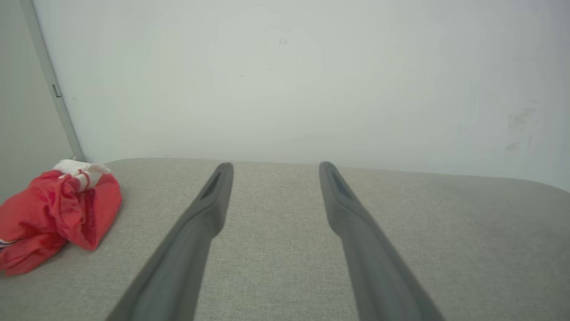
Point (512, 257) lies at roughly 11 inches from the camera.
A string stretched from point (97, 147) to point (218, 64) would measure 20 inches.
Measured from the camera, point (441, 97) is 24 inches away.
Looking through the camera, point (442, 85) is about 23 inches away.
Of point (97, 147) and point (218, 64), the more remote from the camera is point (97, 147).
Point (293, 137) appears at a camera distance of 26 inches.
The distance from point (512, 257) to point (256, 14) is 26 inches.
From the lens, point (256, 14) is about 21 inches away.
